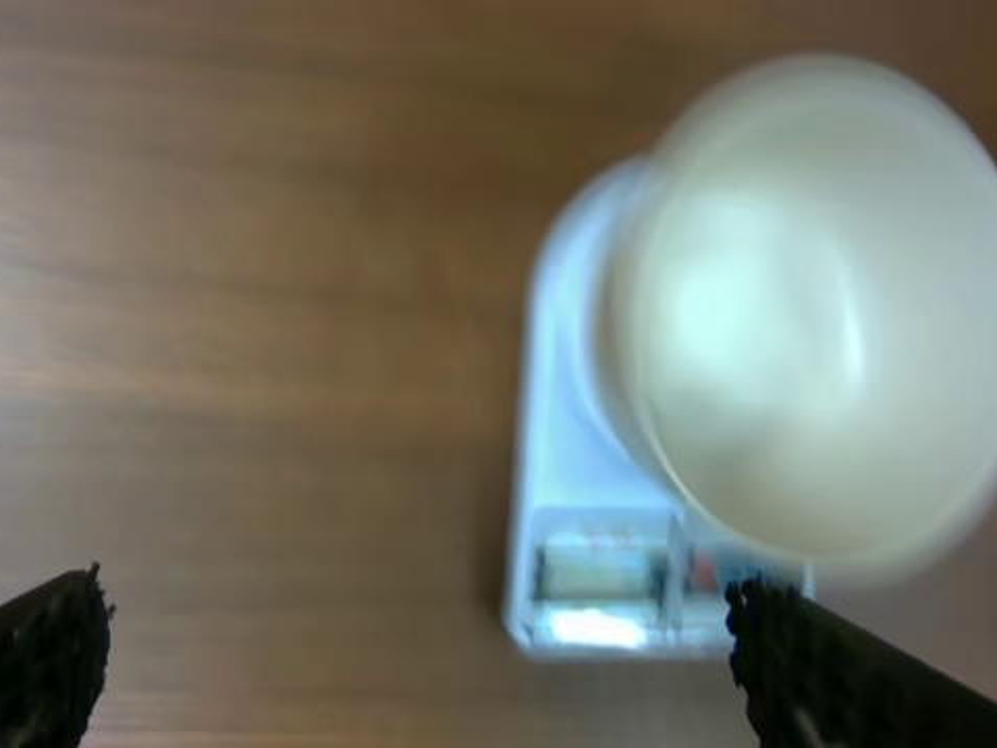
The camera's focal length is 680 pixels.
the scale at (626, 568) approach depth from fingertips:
0.159 m
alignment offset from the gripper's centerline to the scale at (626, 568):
right 0.084 m, then down 0.135 m
